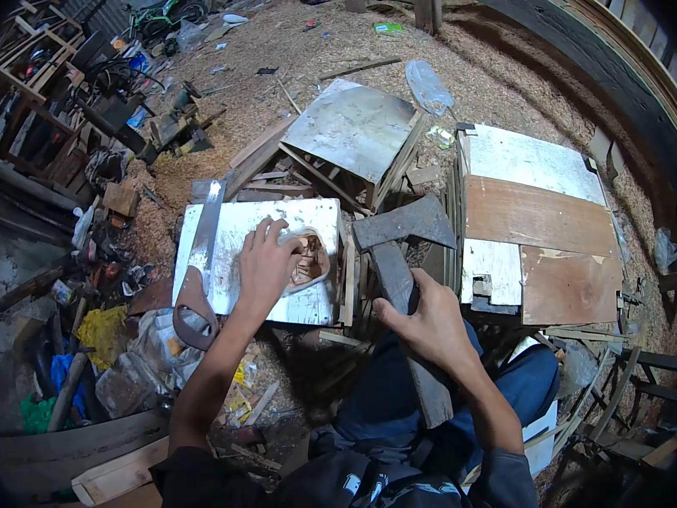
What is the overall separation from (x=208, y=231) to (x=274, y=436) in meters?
0.663

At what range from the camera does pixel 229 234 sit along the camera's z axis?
48.2 cm

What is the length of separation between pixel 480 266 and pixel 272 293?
0.316 metres

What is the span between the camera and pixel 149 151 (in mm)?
787

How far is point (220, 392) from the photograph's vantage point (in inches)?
12.12

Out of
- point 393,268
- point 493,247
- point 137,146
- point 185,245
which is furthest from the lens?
point 137,146

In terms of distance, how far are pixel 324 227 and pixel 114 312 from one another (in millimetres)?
972

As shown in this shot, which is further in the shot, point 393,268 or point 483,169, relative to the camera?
point 483,169

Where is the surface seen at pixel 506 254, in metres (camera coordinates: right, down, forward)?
(0.276, 0.000, 0.364)

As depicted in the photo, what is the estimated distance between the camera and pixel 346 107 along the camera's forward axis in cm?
69.5

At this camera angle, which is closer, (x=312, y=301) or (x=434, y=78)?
(x=312, y=301)

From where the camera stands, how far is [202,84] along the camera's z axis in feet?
3.800

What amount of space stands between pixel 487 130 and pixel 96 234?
5.069ft

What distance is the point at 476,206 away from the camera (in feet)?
1.290

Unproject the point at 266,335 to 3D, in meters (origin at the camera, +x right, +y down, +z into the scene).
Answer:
(-0.219, 0.250, 0.751)

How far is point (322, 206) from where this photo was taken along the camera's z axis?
472 mm

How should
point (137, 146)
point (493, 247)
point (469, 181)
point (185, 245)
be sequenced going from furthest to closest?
point (137, 146) > point (185, 245) > point (469, 181) > point (493, 247)

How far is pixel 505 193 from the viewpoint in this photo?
39.1 centimetres

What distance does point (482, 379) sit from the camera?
236 mm

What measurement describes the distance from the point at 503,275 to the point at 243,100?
125.8 centimetres

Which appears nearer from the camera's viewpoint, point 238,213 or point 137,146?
point 238,213

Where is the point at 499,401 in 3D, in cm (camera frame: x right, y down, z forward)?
(19.6, 17.7, 23.3)

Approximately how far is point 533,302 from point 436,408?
0.764 ft
